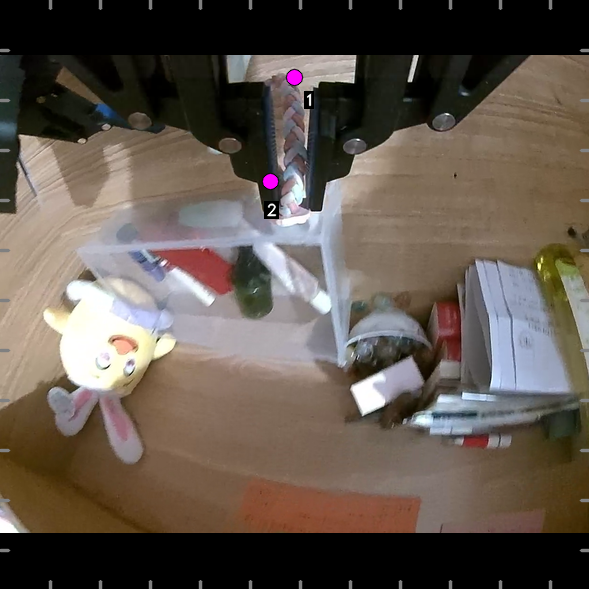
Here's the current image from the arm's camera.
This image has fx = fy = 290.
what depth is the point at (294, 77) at ~15.6 cm
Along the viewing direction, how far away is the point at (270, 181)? ~9.8 cm
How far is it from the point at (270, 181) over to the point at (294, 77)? ~12.0 cm
